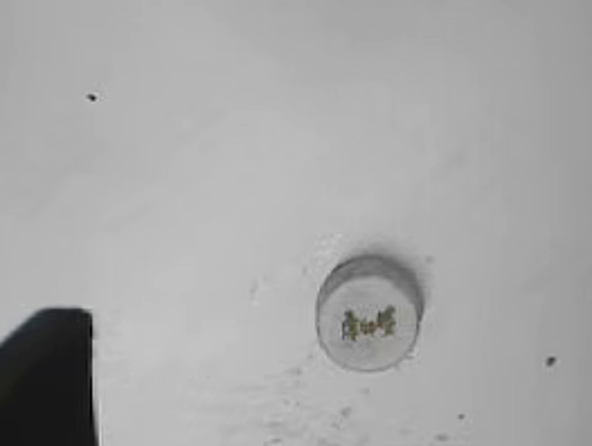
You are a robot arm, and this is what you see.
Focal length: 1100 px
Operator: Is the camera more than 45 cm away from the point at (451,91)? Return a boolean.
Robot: False
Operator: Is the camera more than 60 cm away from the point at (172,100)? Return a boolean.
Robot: False
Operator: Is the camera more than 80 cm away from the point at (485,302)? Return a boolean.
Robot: False
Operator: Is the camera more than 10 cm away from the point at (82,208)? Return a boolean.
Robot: True
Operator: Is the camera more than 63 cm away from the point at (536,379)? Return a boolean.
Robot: False
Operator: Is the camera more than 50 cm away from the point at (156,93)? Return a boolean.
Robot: False
